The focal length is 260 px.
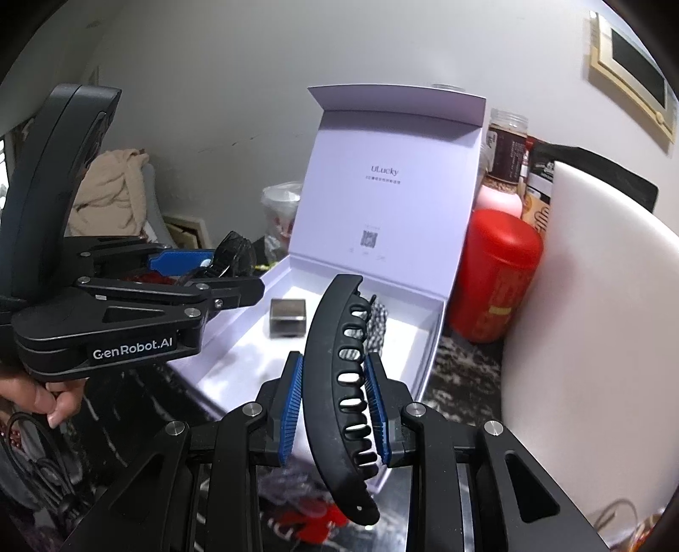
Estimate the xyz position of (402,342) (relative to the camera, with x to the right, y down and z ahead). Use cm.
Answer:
(8.3, 6.5, 30.8)

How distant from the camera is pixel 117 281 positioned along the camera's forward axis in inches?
3.40

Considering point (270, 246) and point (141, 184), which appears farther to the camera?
point (141, 184)

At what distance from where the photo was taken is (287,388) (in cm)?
9.1

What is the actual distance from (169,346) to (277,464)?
5.8 centimetres

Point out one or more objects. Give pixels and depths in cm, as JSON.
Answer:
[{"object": "long black banana hair clip", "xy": [335, 382], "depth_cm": 10.9}, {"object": "small grey block", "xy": [288, 316], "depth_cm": 30.0}]

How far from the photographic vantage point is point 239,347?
11.87 inches

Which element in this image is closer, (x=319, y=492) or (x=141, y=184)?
(x=319, y=492)

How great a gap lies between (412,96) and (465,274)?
0.728ft

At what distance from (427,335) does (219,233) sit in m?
0.783

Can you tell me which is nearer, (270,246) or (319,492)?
(319,492)

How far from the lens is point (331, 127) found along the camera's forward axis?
31.9 centimetres

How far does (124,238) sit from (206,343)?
155mm

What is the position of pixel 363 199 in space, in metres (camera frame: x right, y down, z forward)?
(0.036, -0.113, 0.312)

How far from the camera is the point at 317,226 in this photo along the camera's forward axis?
0.342 m

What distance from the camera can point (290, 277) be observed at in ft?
1.242

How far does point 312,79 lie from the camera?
1.356ft

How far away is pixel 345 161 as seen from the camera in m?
0.316
